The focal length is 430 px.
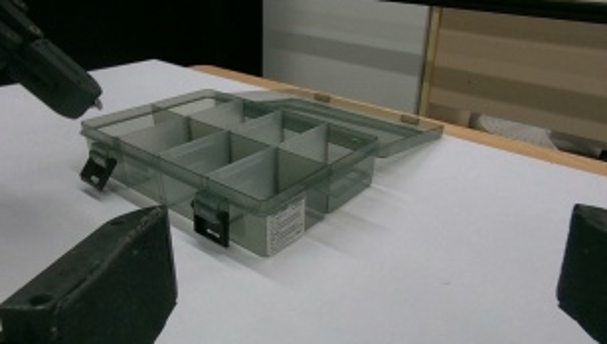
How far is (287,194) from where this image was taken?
0.247 m

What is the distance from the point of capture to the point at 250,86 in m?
0.595

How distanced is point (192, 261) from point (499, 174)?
26.0 centimetres

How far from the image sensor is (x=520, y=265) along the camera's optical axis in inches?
9.73

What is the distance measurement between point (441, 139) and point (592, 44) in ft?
3.330

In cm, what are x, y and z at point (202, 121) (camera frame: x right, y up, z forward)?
(-7.9, 3.9, 34.9)

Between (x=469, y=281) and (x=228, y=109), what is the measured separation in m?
0.251

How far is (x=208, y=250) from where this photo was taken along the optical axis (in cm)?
26.3

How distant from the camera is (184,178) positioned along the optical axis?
0.270 metres

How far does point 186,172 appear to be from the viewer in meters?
0.266

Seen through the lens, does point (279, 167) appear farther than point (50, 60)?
Yes

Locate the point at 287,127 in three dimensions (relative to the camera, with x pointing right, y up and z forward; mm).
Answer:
(-13, 38, 374)

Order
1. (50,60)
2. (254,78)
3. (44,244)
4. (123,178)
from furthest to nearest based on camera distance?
(254,78)
(123,178)
(44,244)
(50,60)

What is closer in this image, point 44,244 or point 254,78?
point 44,244

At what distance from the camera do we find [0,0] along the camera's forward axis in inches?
9.91

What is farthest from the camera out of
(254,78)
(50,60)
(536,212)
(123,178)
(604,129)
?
(604,129)

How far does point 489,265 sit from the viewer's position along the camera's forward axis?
247 mm

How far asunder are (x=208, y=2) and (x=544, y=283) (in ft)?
3.870

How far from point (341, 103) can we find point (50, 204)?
0.311 metres

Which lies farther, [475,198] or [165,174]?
[475,198]

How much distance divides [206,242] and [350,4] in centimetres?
145.7

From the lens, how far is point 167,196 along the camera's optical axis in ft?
0.972

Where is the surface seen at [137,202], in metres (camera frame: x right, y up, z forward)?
(-0.118, -0.022, 0.314)
